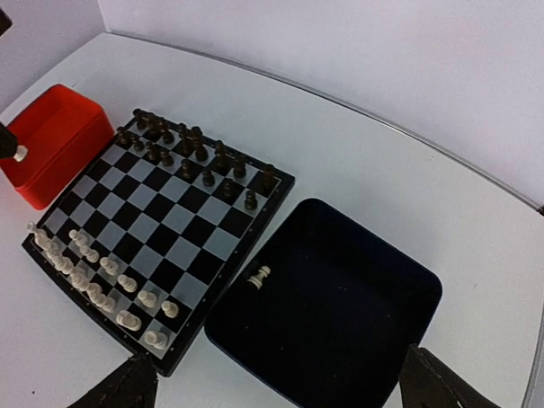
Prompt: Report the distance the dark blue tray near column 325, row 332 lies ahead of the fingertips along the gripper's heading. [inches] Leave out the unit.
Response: 6.6

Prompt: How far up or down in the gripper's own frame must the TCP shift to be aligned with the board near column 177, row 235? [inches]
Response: 3.4 down

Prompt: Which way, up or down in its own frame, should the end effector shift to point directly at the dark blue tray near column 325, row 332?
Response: down

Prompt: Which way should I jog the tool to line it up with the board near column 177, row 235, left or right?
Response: left

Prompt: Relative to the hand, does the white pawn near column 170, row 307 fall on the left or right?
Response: left

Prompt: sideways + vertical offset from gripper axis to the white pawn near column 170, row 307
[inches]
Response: 4.2 left and 4.8 down

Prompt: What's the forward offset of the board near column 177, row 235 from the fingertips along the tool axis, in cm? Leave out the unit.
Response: 24.3

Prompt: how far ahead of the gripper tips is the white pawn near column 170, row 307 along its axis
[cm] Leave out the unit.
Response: 15.7

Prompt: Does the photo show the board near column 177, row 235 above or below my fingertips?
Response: above

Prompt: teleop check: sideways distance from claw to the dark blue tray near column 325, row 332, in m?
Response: 0.052 right

